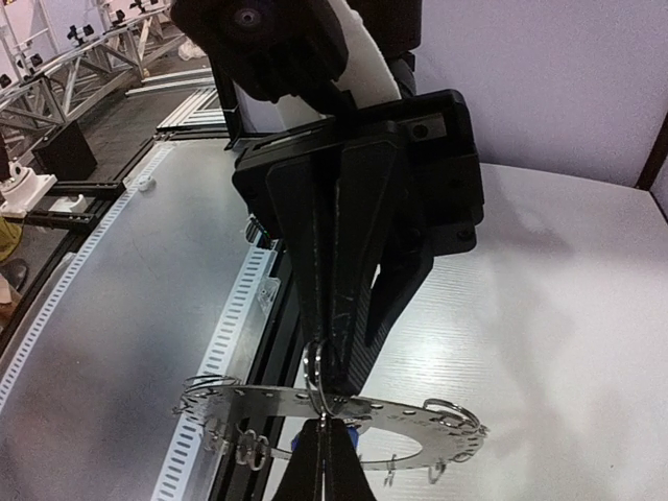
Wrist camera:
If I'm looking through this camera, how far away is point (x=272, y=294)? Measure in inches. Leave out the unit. 19.8
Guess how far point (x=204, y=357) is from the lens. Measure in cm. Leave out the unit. 44.4
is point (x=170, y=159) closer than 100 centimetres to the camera yes
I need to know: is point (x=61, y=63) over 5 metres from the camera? no
